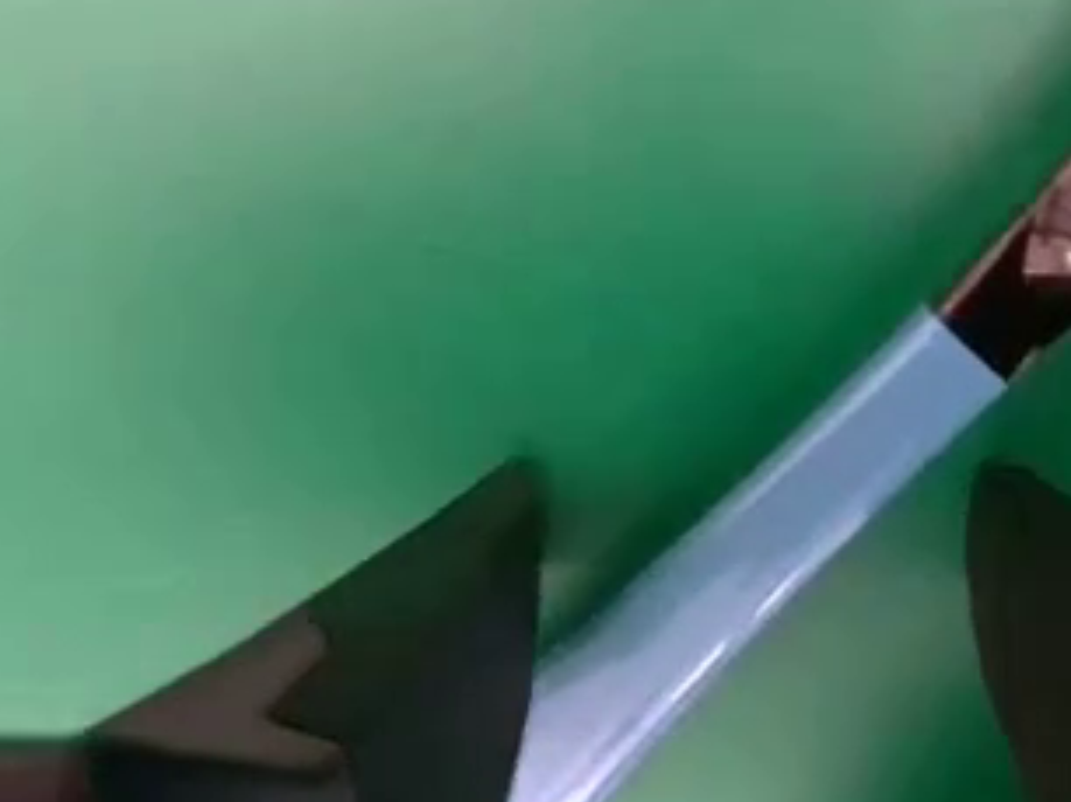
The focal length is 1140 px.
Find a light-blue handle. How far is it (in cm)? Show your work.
Position in the image: (729, 590)
Endpoints: (650, 569), (737, 650)
Apparent size = sqrt((737 - 650)**2 + (650 - 569)**2) = 119 px
Actual size ~ 1.0 cm
Distance = focal length * actual size / apparent size = 1140 * 1.0 / 119 = 9.6 cm
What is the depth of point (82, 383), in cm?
10.3
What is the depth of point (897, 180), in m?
0.098
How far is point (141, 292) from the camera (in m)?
0.101
